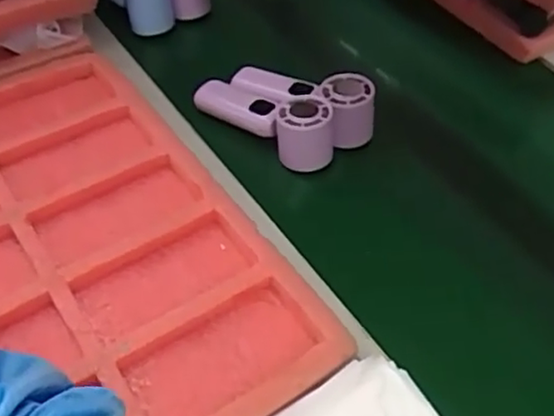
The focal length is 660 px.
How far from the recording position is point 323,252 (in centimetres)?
69.6

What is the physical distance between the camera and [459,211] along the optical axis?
659 mm

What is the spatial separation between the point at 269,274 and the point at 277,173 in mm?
197

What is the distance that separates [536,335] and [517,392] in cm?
5.1

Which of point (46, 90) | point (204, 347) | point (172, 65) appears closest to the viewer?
point (204, 347)

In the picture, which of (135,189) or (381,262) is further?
(381,262)

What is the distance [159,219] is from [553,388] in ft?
1.167

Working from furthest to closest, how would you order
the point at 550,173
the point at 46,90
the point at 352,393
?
1. the point at 550,173
2. the point at 46,90
3. the point at 352,393

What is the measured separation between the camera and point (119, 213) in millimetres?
571

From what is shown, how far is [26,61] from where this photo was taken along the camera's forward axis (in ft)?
2.209

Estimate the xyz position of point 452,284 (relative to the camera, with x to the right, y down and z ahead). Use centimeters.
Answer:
(16.8, 7.3, 64.9)

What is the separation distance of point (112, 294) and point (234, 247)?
0.108 meters

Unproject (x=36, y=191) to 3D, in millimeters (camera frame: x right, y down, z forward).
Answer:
(-207, -14, 553)

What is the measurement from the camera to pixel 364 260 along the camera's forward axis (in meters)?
0.691

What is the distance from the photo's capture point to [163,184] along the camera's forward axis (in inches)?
23.63

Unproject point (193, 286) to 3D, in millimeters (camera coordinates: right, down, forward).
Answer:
(-67, 63, 524)

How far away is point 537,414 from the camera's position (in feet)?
1.861

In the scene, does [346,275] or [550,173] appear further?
[550,173]

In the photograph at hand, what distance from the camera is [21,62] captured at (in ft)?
2.199

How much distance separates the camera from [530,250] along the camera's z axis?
616 mm

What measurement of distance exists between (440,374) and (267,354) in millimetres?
203

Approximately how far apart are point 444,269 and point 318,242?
0.127 m

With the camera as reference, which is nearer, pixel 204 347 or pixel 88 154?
pixel 204 347
